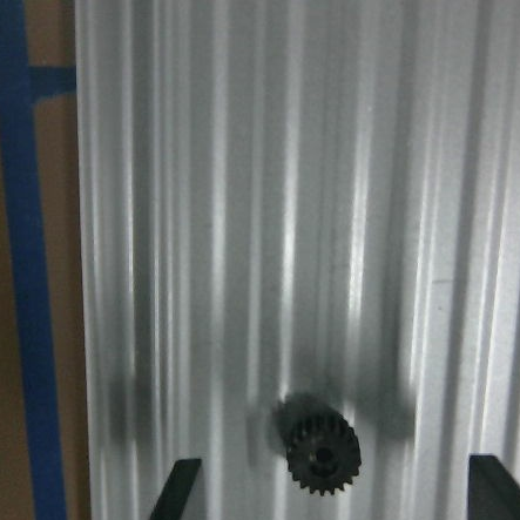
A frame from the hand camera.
I'd like the distance from the camera to the gear located at x=323, y=454. Use a full sentence.

The gear located at x=323, y=454 lies at roughly 16 cm from the camera.

